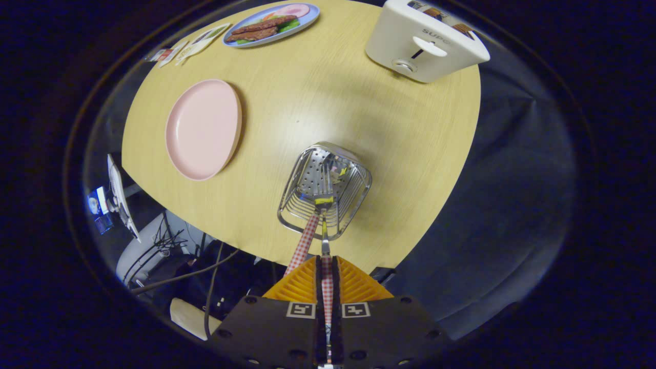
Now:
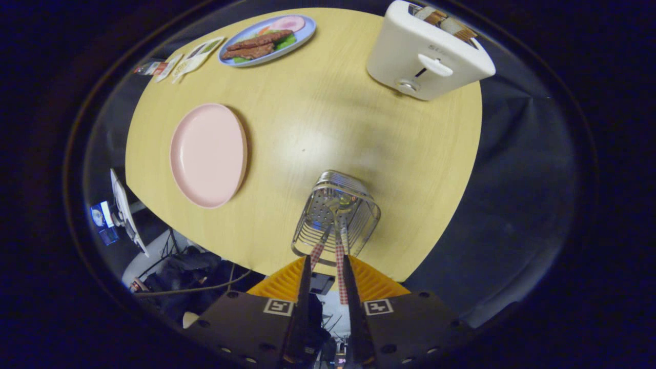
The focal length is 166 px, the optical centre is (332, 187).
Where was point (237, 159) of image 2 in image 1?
[231, 131]
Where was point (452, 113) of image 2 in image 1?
[449, 98]
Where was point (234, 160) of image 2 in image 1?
[229, 133]
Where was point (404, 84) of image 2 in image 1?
[401, 64]
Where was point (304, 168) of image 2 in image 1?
[296, 140]
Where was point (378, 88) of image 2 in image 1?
[375, 69]
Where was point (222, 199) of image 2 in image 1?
[212, 170]
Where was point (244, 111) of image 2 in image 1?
[242, 87]
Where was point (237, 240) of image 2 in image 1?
[226, 216]
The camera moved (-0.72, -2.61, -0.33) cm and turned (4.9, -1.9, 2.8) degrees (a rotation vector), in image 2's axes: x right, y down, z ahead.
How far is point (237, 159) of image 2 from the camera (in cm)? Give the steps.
In image 1: (231, 131)
Lens distortion: too large to triangulate
Depth ~ 25.2 cm
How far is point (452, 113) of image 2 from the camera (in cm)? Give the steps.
In image 1: (449, 98)
Lens distortion: too large to triangulate
Depth ~ 21.5 cm
